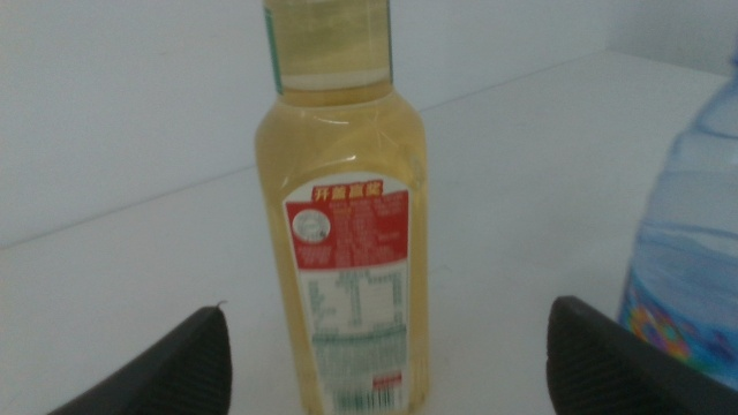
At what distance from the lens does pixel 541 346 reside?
27.1cm

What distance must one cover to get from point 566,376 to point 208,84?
0.38 meters

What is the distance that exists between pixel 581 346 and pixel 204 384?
74mm

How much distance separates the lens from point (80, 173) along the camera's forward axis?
0.40 metres

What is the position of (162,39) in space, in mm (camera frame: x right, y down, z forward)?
(-153, -125, 390)

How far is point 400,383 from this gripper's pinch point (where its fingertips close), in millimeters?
113

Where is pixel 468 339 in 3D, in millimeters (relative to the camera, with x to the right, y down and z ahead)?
(53, 70, 277)

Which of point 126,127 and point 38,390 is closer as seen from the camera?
point 38,390

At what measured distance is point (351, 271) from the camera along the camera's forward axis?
186 millimetres

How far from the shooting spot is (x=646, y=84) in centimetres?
59.2

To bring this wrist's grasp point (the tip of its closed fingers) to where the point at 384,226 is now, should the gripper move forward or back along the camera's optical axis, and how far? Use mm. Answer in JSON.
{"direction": "forward", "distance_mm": 60}

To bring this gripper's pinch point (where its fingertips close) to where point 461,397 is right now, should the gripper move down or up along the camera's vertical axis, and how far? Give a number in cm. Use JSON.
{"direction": "down", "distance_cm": 5.8}

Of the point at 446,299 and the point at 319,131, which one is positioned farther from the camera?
the point at 446,299

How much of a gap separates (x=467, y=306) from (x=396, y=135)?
14.8 cm

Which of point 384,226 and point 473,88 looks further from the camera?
point 473,88

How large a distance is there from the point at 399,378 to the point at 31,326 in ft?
0.74

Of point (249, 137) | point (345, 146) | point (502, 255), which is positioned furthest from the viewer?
point (249, 137)

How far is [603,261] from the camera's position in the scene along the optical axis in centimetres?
32.8

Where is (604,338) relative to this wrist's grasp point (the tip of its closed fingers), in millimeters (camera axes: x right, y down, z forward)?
(38, -8, -25)

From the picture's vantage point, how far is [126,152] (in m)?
0.41

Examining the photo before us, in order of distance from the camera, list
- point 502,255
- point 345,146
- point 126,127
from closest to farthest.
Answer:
point 345,146 < point 502,255 < point 126,127

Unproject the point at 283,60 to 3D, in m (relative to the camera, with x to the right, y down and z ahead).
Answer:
(-0.028, -0.049, 0.173)

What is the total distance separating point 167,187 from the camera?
0.44 m

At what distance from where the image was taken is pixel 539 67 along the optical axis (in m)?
0.64

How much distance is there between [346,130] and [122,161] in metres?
0.30

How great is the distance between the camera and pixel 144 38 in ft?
1.26

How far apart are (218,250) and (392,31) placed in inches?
10.58
